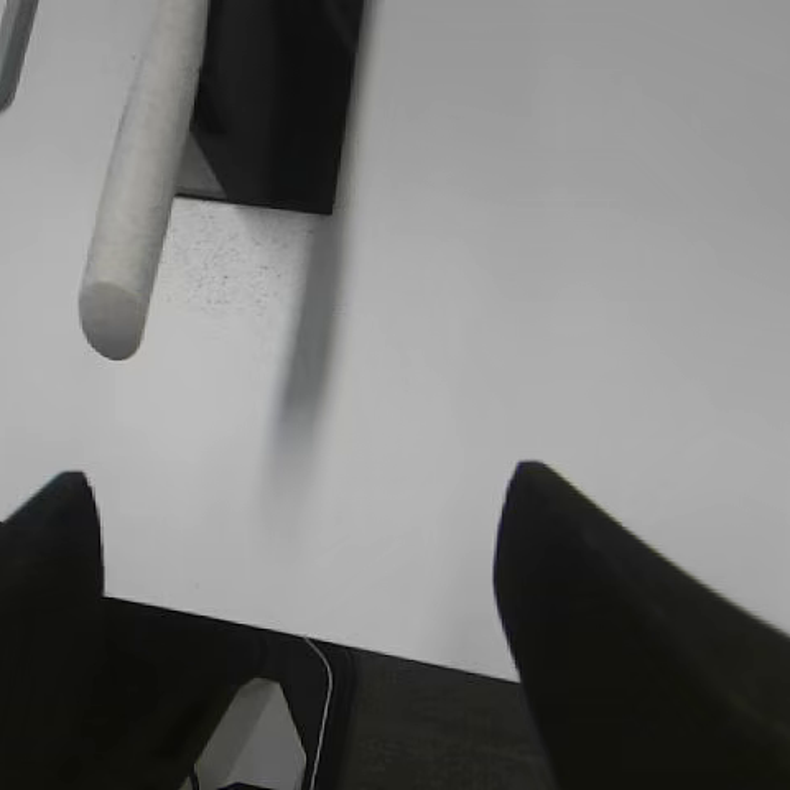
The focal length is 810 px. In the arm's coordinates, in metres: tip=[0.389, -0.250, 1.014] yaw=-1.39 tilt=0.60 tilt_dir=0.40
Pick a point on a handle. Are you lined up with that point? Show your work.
Handle: at (153, 127)
Spot straight below the gripper: (374, 507)
Offset right in the picture ≈ -0.052 m
Offset up in the picture ≈ 0.108 m
Picture right, in the arm's axes = (cos(yaw), sin(yaw)) = (cos(-1.39), sin(-1.39)) = (0.180, -0.984)
Picture up, in the arm's axes = (-sin(yaw), cos(yaw)) = (0.984, 0.180)
Move = offset right · picture right + offset up · picture up = -0.052 · (0.180, -0.984) + 0.108 · (0.984, 0.180) = (0.097, 0.071) m
Goal = tip + move = (0.389, -0.250) + (0.097, 0.071) = (0.486, -0.179) m
Length of the move = √(0.097² + 0.071²) = 0.120 m
Lined up (within 0.02 m)? 0.120 ≥ 0.02, so no
